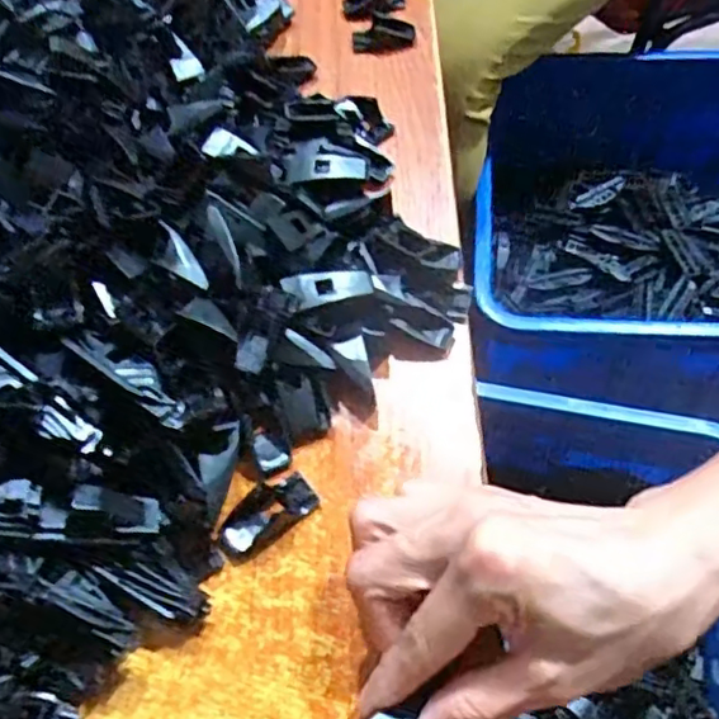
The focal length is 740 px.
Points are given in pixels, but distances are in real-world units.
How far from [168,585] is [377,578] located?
88 mm

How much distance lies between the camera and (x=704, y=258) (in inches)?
30.26

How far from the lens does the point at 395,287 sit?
13.64 inches

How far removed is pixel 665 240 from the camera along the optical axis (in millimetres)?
791

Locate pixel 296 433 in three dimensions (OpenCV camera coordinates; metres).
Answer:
(-0.028, 0.033, 0.331)

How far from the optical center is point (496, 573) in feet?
0.731

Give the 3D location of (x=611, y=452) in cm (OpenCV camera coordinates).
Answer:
(23.1, 8.5, 67.3)

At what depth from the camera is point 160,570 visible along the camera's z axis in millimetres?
290

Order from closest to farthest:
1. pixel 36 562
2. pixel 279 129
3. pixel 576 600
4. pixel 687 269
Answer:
pixel 576 600 < pixel 36 562 < pixel 279 129 < pixel 687 269

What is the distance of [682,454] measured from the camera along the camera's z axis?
2.138ft

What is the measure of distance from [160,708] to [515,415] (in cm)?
44.8

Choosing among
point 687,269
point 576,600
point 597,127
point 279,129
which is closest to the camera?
point 576,600

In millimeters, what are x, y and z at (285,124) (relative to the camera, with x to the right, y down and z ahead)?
(-41, -131, 410)

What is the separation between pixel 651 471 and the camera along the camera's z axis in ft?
2.211

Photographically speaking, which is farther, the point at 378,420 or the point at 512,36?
the point at 512,36

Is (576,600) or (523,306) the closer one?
(576,600)

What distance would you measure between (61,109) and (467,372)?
0.229m

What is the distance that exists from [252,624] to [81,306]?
0.147 meters

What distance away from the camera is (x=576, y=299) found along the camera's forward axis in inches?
30.29

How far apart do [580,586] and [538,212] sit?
70.7 centimetres

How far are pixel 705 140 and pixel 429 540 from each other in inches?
35.66

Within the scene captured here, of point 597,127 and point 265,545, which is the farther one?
point 597,127

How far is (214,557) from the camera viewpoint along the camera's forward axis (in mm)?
307
